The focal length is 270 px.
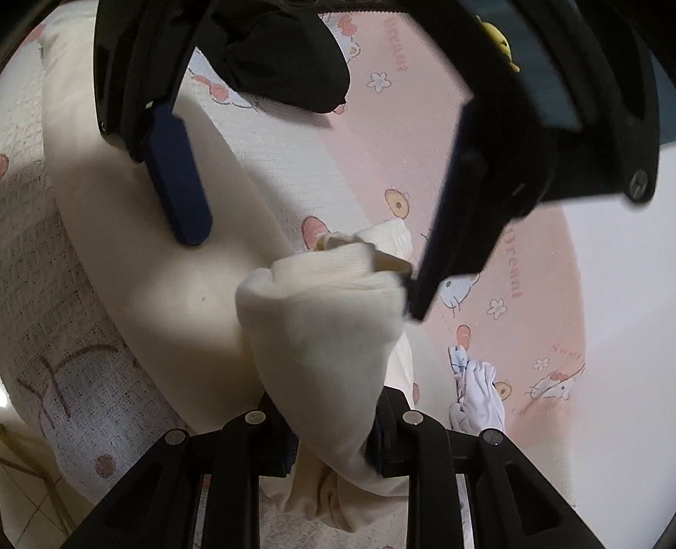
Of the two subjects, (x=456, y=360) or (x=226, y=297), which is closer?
(x=226, y=297)

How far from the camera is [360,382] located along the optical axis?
62 mm

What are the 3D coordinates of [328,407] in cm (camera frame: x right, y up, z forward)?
(-0.2, -3.3, 6.2)

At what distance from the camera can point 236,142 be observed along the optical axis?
0.199 metres

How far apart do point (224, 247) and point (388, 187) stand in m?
0.470

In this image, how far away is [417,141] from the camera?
501 millimetres

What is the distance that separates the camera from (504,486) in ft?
0.126

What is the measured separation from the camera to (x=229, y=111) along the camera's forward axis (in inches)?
8.16

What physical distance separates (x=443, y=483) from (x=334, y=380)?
0.037 meters

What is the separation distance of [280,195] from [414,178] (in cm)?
37.4

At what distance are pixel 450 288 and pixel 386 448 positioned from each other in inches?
21.26

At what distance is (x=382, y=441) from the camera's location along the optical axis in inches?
2.53

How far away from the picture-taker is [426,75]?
454 millimetres

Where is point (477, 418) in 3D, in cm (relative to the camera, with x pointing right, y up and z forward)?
(25.6, -25.7, 38.9)

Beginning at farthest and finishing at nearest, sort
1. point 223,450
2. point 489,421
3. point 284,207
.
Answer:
1. point 489,421
2. point 284,207
3. point 223,450

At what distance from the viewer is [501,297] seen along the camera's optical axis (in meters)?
0.534

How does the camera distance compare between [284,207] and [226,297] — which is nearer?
[226,297]

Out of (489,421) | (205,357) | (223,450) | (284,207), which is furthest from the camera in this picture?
(489,421)

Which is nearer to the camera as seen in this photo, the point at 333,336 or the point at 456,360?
the point at 333,336

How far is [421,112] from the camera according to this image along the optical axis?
0.487 m

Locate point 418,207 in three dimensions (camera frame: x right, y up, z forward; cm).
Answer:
(16.0, 13.5, 51.1)

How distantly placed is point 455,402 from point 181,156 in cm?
53.0

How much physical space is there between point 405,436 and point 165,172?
11.1 centimetres
